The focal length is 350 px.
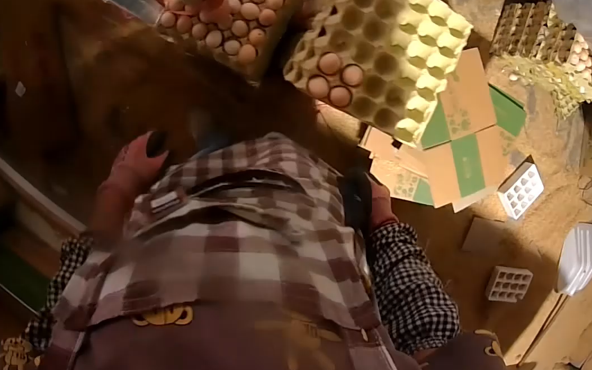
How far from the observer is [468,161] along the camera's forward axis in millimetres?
939

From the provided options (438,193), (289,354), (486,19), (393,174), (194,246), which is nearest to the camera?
(289,354)

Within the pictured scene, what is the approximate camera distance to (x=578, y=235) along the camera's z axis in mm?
1579

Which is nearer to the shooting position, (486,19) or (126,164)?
(126,164)

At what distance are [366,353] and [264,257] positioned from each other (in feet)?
0.316

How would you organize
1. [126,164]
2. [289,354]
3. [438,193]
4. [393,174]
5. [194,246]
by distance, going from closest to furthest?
1. [289,354]
2. [194,246]
3. [126,164]
4. [438,193]
5. [393,174]

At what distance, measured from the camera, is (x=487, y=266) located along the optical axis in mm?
1567

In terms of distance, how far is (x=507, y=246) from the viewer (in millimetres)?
1543

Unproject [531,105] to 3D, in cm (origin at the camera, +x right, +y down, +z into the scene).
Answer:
(116.0, -35.7, 137.7)

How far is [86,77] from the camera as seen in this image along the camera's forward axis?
1.093m

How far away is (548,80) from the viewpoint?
1055 mm

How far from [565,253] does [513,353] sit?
2.764ft

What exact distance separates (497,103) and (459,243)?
2.243 feet

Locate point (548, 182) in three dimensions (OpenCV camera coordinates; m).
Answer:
(1.346, 0.036, 1.498)

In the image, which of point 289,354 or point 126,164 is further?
point 126,164

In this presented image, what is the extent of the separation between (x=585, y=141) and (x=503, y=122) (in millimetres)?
837

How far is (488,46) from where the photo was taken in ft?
4.099

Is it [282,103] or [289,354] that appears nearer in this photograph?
[289,354]

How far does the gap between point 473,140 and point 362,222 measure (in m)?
0.624

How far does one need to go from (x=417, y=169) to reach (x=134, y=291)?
904 mm

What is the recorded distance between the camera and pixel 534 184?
1425 millimetres

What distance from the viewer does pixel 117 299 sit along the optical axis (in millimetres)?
195

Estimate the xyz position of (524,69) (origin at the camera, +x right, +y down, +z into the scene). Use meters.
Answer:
(0.985, -0.469, 1.184)
